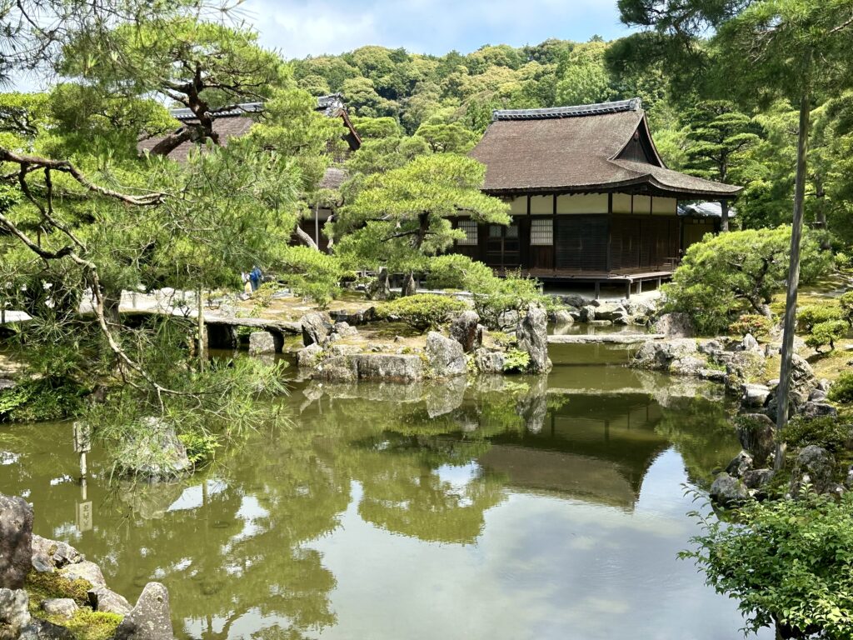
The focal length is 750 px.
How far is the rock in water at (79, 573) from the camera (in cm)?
556.6
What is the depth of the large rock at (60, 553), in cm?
573.0
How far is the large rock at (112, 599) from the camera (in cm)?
512.1
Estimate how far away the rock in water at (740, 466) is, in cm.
758.2
